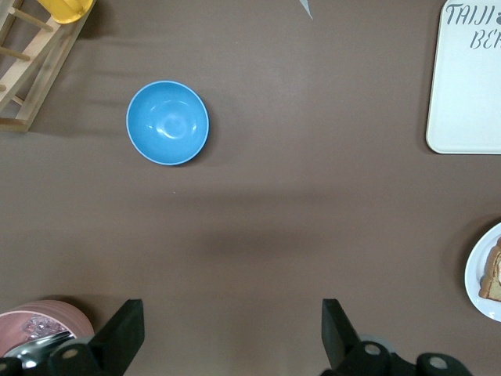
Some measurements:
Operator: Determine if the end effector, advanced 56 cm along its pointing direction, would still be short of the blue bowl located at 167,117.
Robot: no
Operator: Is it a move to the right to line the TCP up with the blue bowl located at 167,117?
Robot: no
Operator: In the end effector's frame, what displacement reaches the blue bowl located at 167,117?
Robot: left: 13.9 cm, then up: 15.8 cm, then forward: 37.9 cm
